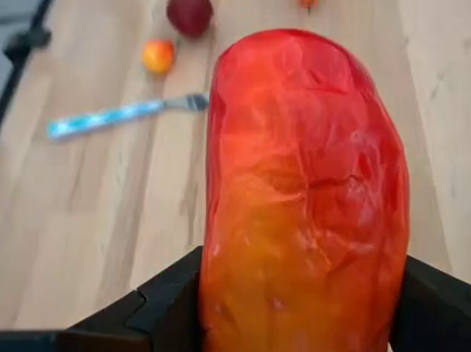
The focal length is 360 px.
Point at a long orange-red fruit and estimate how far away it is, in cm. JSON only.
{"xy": [308, 236], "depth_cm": 7.8}
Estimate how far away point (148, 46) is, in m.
0.359
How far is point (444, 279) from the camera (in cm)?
7.9
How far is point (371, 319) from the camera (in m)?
0.081
